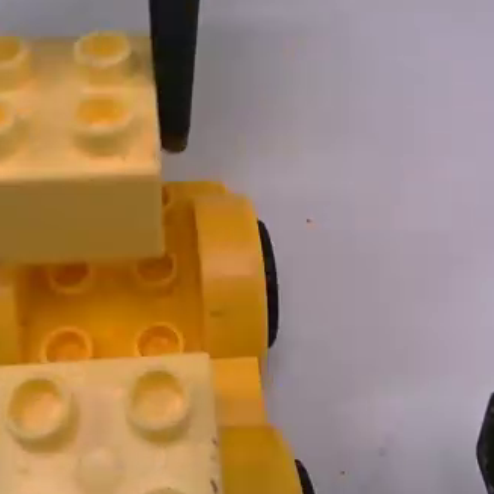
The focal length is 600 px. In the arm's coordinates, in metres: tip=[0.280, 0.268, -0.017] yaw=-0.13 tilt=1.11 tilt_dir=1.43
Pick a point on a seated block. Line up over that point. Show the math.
Seated block: pixel (98, 463)
Where the gripper would land: (191, 429)
Error right in the picture ≈ -0.012 m
Error up in the picture ≈ -0.010 m
Picture right, in the arm's axes = (cos(yaw), sin(yaw)) = (cos(-0.13), sin(-0.13)) = (0.992, -0.130)
Picture up, in the arm's axes = (-sin(yaw), cos(yaw)) = (0.130, 0.992)
Move = error right · picture right + error up · picture up = -0.012 · (0.992, -0.130) + (-0.010) · (0.130, 0.992) = (-0.013, -0.008) m
Target = tip + move = (0.280, 0.268) + (-0.013, -0.008) = (0.267, 0.260) m
Length of the move = √((-0.013)² + (-0.008)²) = 0.015 m
Lined up to begin with (within 0.02 m)? 0.015 < 0.02, so yes
